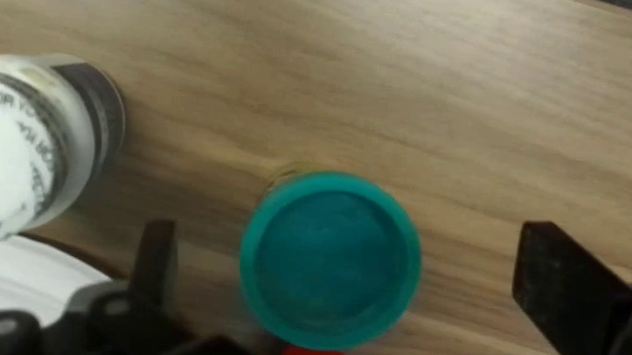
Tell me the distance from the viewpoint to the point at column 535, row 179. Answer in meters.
0.242 m.
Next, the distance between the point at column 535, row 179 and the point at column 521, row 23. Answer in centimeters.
5.6 cm.
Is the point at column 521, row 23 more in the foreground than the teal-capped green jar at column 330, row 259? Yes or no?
No.
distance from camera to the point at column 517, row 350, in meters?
0.255 m.
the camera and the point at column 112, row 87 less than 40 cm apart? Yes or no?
Yes.
